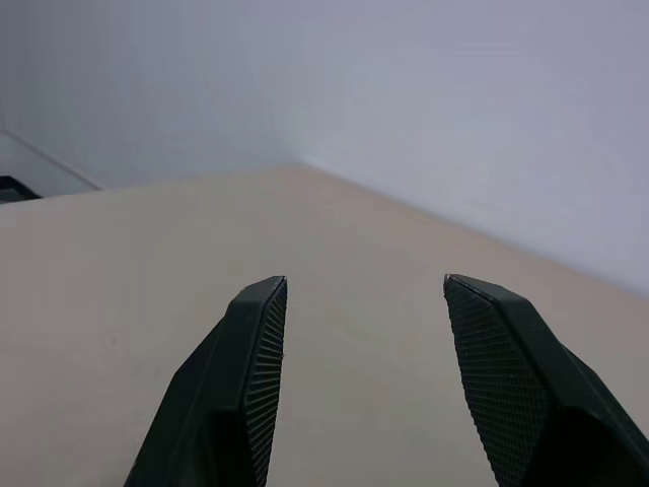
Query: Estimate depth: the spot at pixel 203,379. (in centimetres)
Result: 6.3 centimetres
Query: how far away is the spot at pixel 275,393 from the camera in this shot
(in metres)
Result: 0.079 metres
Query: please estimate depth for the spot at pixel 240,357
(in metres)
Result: 0.066 metres
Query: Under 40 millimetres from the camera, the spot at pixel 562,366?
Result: no
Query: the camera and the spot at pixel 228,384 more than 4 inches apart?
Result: no
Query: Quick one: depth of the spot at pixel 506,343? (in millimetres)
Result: 71 millimetres
